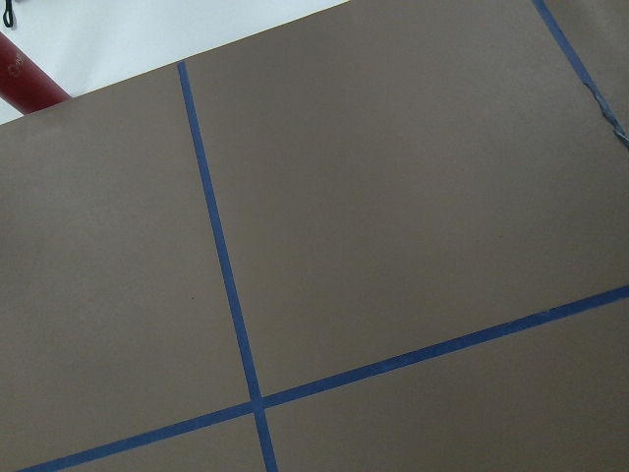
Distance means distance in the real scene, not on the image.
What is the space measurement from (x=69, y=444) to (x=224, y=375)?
160 millimetres

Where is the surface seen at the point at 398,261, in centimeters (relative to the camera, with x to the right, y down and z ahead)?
(7.9, 2.1, 43.1)

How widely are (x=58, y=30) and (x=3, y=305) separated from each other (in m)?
0.40

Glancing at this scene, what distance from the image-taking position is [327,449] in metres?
0.39

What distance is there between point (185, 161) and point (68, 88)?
24.0cm

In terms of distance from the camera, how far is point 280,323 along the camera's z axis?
43.0cm

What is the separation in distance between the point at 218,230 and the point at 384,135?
19.7 cm

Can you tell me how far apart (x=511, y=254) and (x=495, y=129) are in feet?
0.42

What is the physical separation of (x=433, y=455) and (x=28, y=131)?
565 millimetres

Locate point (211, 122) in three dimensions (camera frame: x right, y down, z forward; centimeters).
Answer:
(-11.5, -13.0, 51.0)

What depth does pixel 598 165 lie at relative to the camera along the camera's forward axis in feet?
1.41

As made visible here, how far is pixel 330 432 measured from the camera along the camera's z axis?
1.295 feet

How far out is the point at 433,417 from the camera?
0.39 meters

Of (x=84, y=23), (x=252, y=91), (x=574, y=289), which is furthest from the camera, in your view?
(x=84, y=23)

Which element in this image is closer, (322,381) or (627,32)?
(322,381)

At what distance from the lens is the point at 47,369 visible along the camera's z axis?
0.45m

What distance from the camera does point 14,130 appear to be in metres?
0.55

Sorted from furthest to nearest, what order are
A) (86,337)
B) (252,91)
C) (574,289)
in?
(252,91) → (86,337) → (574,289)

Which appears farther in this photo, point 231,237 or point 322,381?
point 231,237

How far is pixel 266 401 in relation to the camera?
41.1 centimetres

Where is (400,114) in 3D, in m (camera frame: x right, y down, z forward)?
(0.089, -0.130, 0.477)

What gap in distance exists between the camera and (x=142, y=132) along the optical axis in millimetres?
520

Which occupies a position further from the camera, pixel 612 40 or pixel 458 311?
pixel 612 40
